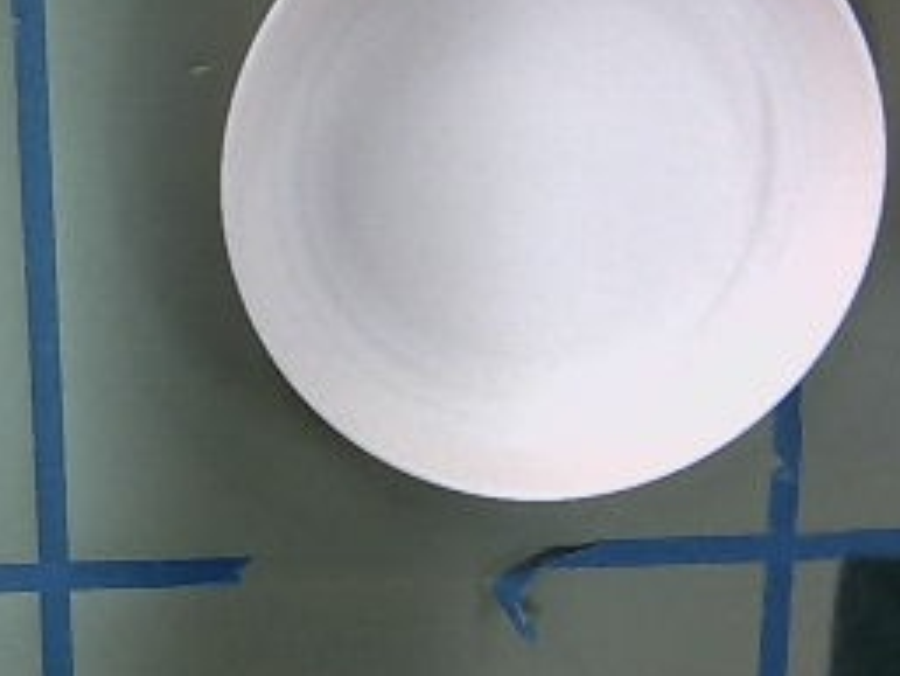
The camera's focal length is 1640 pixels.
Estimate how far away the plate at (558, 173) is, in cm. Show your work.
Actual size ~ 19.4 cm
Edges: (222, 171), (884, 171)
Size in pixels = 884 - 222 = 662 px
Distance from the camera = focal length * actual size / size in pixels = 1640 * 19.4 / 662 = 48.1 cm
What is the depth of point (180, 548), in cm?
52.3
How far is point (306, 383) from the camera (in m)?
0.483
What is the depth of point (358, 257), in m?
0.496
